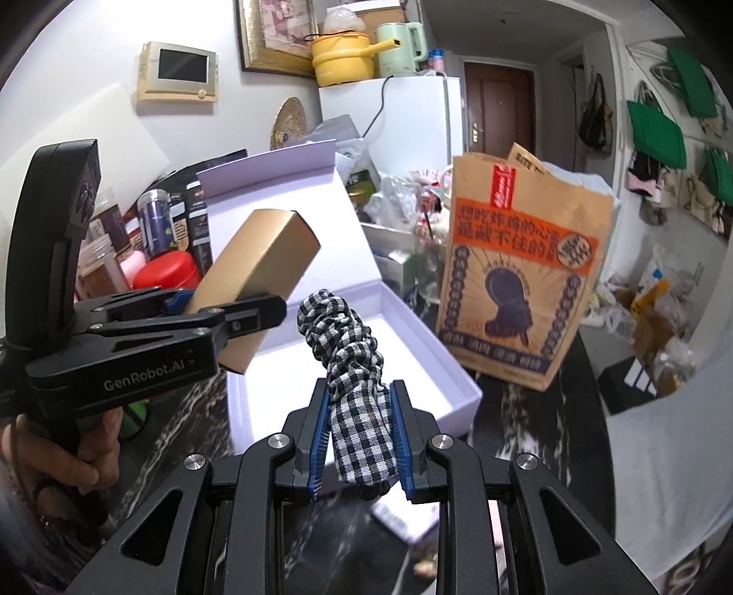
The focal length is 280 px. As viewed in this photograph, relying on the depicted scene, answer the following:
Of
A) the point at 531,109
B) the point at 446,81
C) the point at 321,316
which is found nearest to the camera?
the point at 321,316

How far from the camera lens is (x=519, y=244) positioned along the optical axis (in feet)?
0.713

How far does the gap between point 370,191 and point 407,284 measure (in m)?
0.290

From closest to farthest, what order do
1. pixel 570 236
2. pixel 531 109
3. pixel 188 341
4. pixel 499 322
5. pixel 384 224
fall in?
pixel 188 341 → pixel 570 236 → pixel 499 322 → pixel 384 224 → pixel 531 109

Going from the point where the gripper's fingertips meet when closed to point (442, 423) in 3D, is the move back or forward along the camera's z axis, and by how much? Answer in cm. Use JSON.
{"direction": "forward", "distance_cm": 9.3}

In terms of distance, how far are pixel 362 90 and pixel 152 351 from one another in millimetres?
1043

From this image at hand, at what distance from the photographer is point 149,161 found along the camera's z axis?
1.213ft

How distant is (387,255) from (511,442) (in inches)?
12.31

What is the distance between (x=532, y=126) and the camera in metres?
2.492

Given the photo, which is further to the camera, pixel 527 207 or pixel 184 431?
pixel 184 431

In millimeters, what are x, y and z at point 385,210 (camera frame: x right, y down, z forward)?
(43, -179, 471)

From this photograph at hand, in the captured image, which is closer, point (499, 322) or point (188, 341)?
point (188, 341)

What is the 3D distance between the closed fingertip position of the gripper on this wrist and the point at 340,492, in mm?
160

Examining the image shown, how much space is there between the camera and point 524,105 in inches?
92.74

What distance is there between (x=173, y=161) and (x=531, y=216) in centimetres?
65.0

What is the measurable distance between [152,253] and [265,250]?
1.059 feet

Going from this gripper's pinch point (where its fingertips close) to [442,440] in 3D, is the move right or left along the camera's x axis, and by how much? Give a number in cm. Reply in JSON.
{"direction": "right", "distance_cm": 2.3}

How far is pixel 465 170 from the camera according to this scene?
205 mm

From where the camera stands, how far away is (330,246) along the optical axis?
1.281 ft

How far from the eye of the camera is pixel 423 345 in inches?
12.48

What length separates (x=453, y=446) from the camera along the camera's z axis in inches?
2.86

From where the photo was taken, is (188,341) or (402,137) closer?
(188,341)

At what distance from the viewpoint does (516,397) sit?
27.9cm

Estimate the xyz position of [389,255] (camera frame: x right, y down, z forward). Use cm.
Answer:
(4.4, -8.8, 42.3)

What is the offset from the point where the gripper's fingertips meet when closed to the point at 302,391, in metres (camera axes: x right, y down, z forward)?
(-0.070, 0.056, 0.190)

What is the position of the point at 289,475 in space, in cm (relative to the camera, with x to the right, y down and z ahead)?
(-1.9, 4.4, 6.6)

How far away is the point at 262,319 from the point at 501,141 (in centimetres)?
389.1
